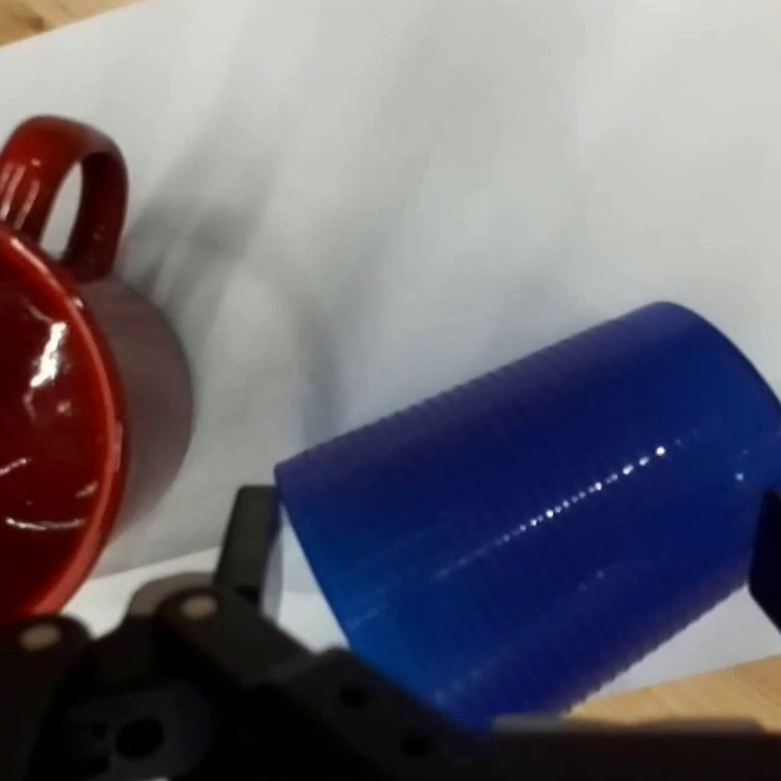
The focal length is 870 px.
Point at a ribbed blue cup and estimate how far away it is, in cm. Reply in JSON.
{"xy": [525, 521], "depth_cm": 15.4}
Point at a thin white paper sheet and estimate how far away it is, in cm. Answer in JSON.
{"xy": [446, 175], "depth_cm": 23.1}
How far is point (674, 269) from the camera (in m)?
0.229
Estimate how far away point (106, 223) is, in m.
0.208
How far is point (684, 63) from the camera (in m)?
0.224
